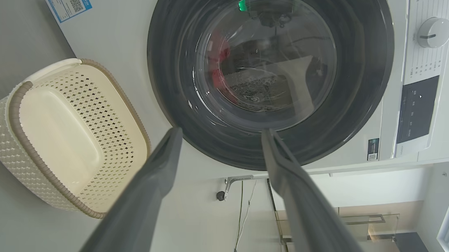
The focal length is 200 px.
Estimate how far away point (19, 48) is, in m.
0.400
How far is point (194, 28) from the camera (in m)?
0.411
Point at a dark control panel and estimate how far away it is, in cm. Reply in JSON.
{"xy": [416, 108], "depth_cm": 41.7}
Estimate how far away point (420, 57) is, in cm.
37.0
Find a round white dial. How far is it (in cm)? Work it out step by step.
Pixel: (434, 32)
Edge pixels: (432, 48), (435, 17)
Apparent size = √((435 − 432)² + (48 − 17)²) = 31 px
Real size ≈ 5.4 cm
Distance = focal length × real size / apparent size = 200 × 5.4 / 31 = 34.8 cm
